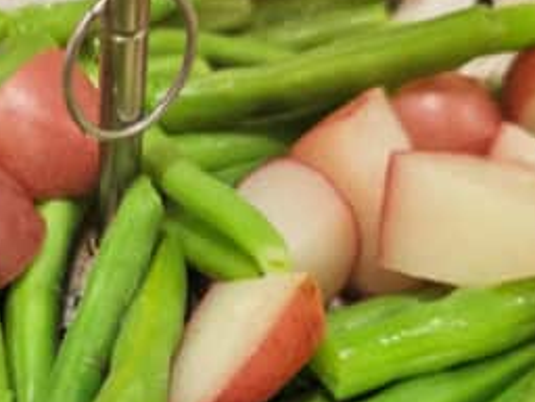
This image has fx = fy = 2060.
the metal ring handle at (x=164, y=99) est. width: 1.0 inches
depth to the metal ring handle at (x=164, y=99): 12.8 inches
